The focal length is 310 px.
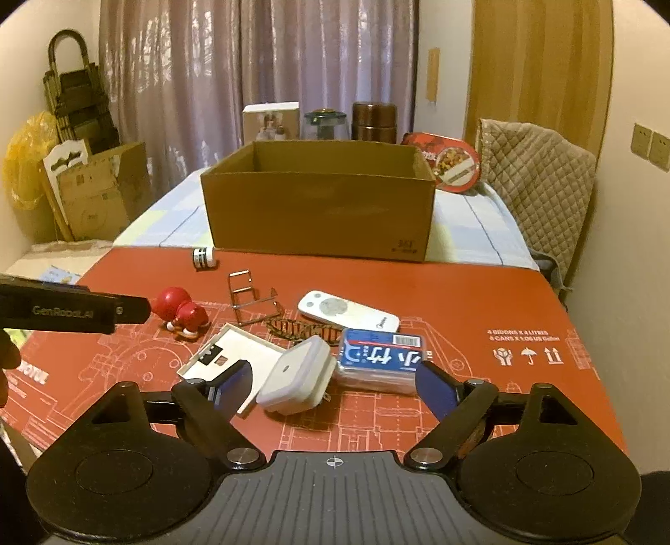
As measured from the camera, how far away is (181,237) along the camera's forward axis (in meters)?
0.517

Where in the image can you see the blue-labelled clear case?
[379,361]

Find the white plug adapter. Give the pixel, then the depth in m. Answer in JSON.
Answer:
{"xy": [295, 375], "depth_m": 0.230}

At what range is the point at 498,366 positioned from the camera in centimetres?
29.9

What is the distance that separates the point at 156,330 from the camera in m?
0.337

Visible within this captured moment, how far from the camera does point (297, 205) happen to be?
1.367ft

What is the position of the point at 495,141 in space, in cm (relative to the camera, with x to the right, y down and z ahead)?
(41.2, -38.0, 66.3)

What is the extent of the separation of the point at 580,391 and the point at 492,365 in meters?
0.119

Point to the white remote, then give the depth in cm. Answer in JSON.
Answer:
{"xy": [348, 315], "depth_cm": 34.5}

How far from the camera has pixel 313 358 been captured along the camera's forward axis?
0.241 meters

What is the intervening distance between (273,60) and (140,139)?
959mm

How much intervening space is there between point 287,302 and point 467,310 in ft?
0.750

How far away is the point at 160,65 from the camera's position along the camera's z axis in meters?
1.210

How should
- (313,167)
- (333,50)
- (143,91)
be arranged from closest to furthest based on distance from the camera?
(313,167) → (333,50) → (143,91)

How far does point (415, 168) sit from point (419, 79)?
3.389 ft

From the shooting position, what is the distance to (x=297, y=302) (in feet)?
1.269

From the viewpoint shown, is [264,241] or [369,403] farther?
[264,241]

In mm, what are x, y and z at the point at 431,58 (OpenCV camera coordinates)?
(356, -848, 874)

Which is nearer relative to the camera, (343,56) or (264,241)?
(264,241)

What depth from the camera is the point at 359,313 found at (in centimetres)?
34.7
